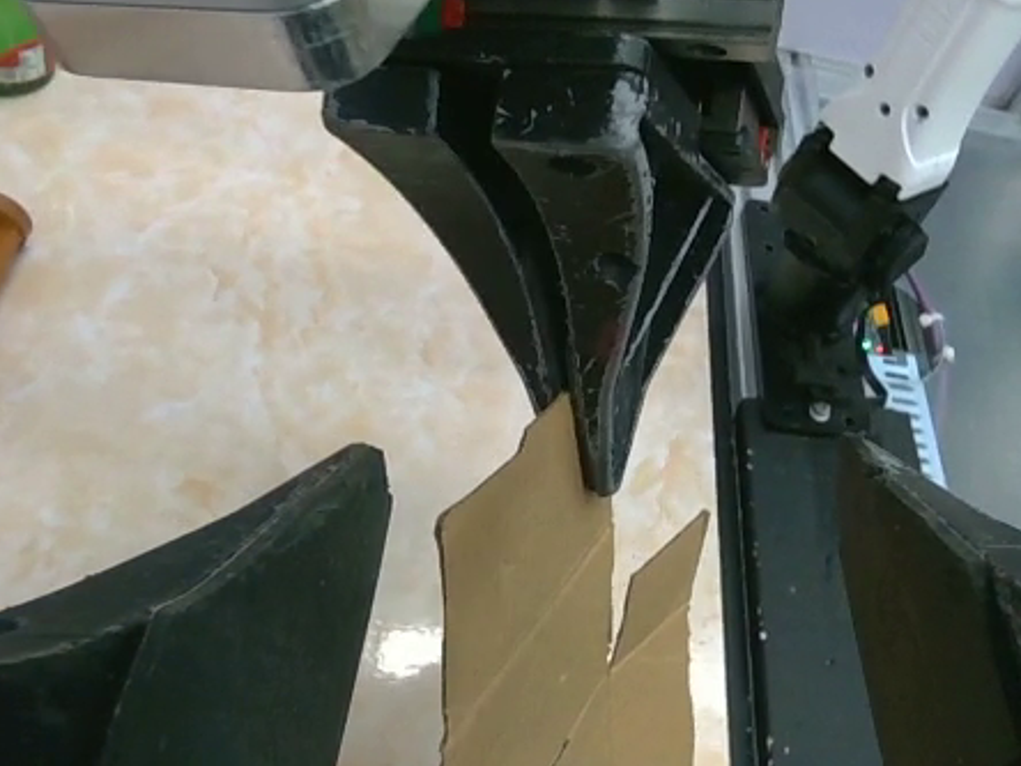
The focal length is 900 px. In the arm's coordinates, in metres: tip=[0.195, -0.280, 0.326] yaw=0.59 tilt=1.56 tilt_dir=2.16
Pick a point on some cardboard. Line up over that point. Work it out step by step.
Cardboard: pixel (530, 748)
Spot straight below the gripper: (547, 642)
Error right in the image ≈ 0.000 m
Error up in the image ≈ -0.017 m
Image right, in the arm's axes = (cos(yaw), sin(yaw)) = (cos(0.59), sin(0.59)) = (0.831, 0.556)
Image up, in the arm's axes = (-sin(yaw), cos(yaw)) = (-0.556, 0.831)
Move = error right × image right + error up × image up = 0.000 × (0.831, 0.556) + (-0.017) × (-0.556, 0.831) = (0.009, -0.014) m
New position = tip + move = (0.195, -0.280) + (0.009, -0.014) = (0.204, -0.294) m
Distance to move = √(0.009² + (-0.014)²) = 0.017 m
Lined up before the move (within 0.02 m)? 0.017 < 0.02, so yes
